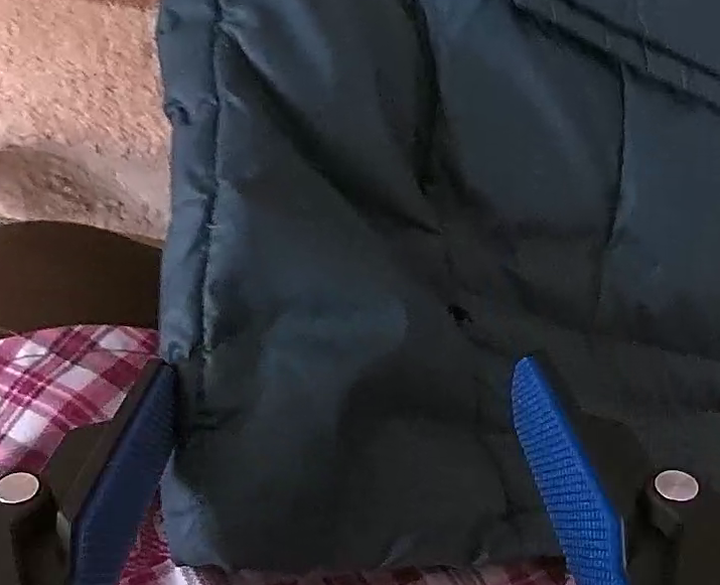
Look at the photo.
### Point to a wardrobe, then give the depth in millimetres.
Not found

